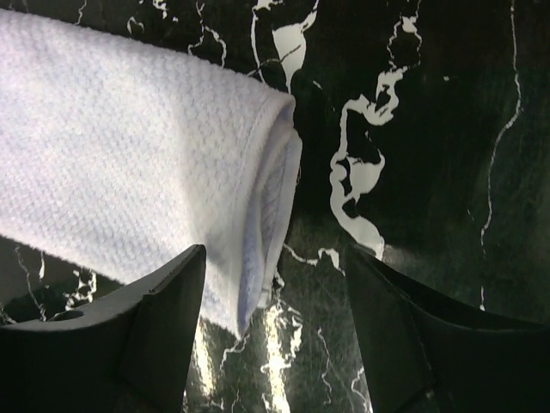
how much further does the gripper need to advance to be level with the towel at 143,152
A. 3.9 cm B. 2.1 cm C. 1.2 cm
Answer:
A
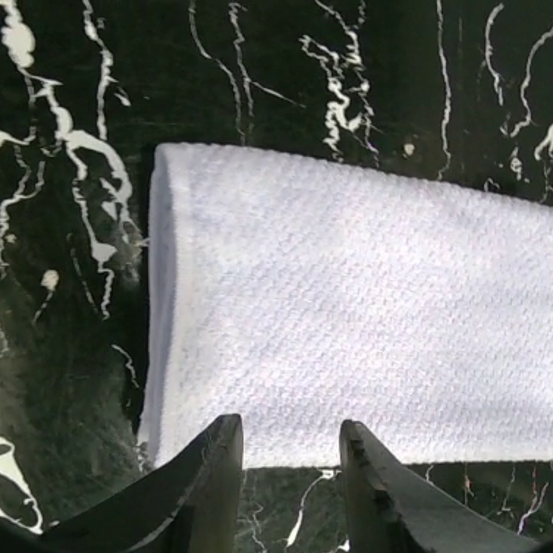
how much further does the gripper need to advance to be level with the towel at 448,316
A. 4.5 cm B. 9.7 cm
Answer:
B
